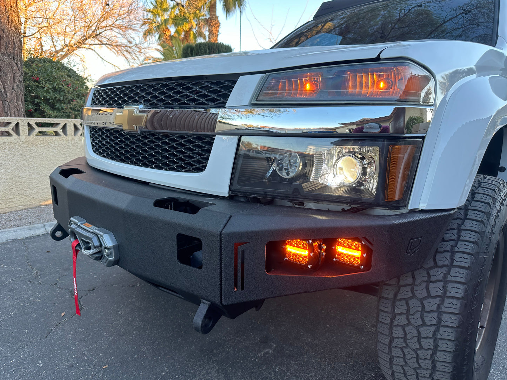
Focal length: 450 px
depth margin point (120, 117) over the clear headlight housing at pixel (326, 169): 38cm.
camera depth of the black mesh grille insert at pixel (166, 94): 136cm.
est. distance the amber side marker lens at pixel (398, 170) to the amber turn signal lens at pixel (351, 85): 23cm.
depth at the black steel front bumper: 104cm.
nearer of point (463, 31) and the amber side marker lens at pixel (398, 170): The amber side marker lens at pixel (398, 170).
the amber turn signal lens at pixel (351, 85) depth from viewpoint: 107cm.
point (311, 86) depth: 111cm.
